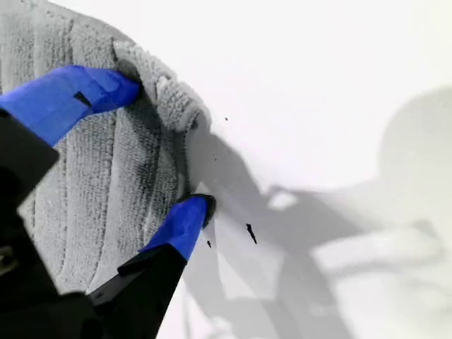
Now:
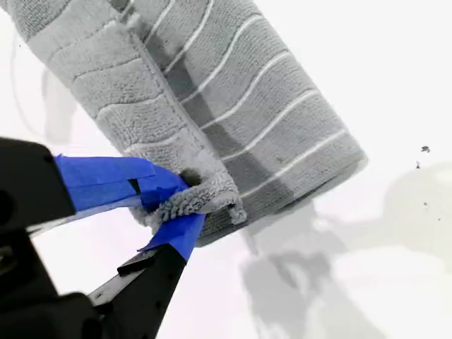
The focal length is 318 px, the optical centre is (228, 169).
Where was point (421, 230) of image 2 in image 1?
out of view
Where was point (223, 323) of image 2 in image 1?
out of view
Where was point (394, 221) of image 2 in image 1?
out of view
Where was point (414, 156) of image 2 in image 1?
out of view
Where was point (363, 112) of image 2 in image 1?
out of view
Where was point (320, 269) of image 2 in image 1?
out of view
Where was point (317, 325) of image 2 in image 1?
out of view
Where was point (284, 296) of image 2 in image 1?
out of view
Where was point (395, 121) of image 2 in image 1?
out of view
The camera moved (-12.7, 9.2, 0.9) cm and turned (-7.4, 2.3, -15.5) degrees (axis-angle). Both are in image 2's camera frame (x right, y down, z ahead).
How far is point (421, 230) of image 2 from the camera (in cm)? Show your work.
In image 1: out of view, so can't triangulate
Depth ≈ 17.3 cm
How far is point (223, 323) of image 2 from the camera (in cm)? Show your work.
In image 1: out of view, so can't triangulate
Depth ≈ 22.0 cm
